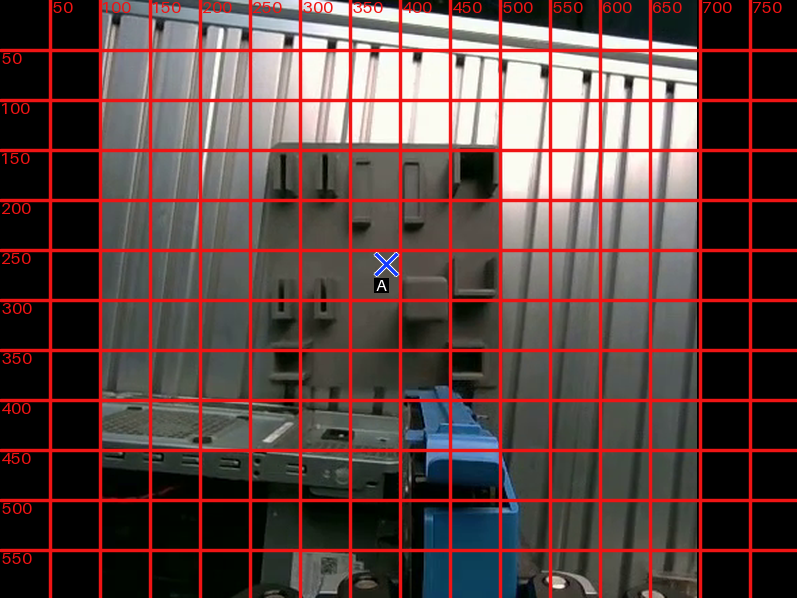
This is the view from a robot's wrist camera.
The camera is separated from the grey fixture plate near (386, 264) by 48 cm.
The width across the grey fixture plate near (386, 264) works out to 22 cm.
